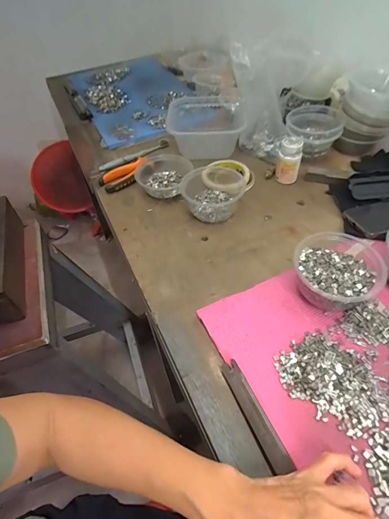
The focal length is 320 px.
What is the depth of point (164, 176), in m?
0.629
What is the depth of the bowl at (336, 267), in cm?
44.6
